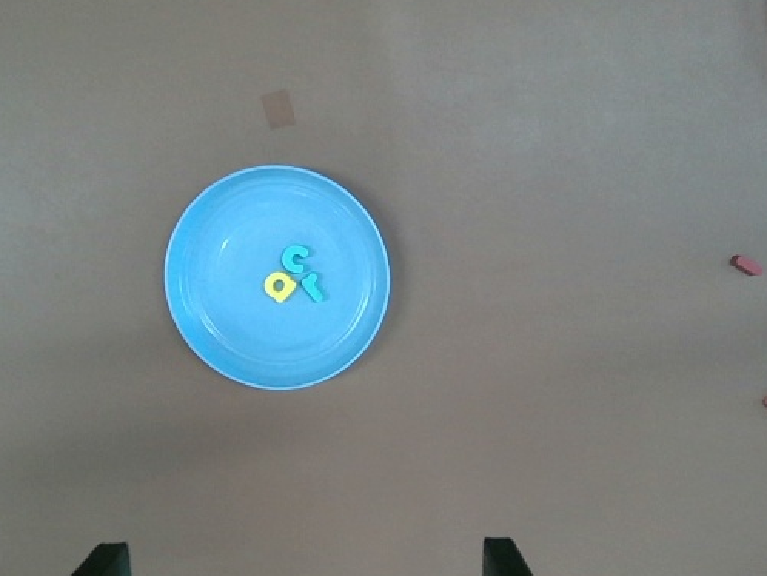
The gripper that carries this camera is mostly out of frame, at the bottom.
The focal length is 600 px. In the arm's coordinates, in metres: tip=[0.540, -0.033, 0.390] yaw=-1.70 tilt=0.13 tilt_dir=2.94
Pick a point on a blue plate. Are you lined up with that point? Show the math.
Blue plate: pixel (262, 341)
Going straight down, the gripper lands at: (340, 305)
Offset right in the picture ≈ -0.072 m
Offset up in the picture ≈ -0.033 m
Picture right, in the arm's axes = (cos(yaw), sin(yaw)) = (cos(-1.70), sin(-1.70)) = (-0.129, -0.992)
Picture up, in the arm's axes = (-sin(yaw), cos(yaw)) = (0.992, -0.129)
Move = offset right * picture right + offset up * picture up = -0.072 * (-0.129, -0.992) + (-0.033) * (0.992, -0.129) = (-0.023, 0.076) m
Target = tip + move = (0.540, -0.033) + (-0.023, 0.076) = (0.517, 0.043) m
Distance to move = sqrt((-0.023)^2 + 0.076^2) = 0.079 m
Lined up (within 0.02 m)? 0.079 >= 0.02, so no
